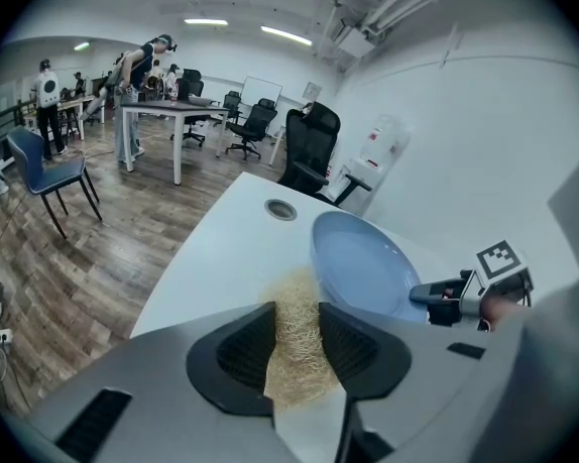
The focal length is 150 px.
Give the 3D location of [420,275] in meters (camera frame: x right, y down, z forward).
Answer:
(0.349, 0.121, 0.324)

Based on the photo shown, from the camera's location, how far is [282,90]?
133.46 inches

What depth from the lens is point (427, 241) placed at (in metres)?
0.683

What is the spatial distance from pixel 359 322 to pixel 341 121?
3.440m

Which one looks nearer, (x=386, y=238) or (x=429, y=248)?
(x=386, y=238)

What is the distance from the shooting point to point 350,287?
20.7 centimetres

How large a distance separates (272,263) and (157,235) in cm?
115.8

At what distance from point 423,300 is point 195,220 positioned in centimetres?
138.0

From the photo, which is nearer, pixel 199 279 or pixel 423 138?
pixel 199 279

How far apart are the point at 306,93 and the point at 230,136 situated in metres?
2.616

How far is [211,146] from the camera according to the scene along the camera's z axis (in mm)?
2368

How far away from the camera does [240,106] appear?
11.973 feet

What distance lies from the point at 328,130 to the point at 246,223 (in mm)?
1125

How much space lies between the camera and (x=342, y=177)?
1.288 metres

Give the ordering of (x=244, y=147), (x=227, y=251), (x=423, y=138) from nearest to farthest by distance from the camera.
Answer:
(x=227, y=251), (x=423, y=138), (x=244, y=147)

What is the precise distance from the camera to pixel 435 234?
25.34 inches

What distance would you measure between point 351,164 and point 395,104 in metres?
0.960

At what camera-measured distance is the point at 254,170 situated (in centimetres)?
220.0

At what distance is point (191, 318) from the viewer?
0.113m

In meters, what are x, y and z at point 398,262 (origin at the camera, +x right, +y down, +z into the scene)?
(0.232, 0.067, 0.279)

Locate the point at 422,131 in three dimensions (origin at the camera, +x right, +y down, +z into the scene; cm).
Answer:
(100.6, -76.6, 80.2)

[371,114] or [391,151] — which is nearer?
[391,151]

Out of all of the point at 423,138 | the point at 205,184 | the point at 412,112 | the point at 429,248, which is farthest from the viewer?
the point at 205,184
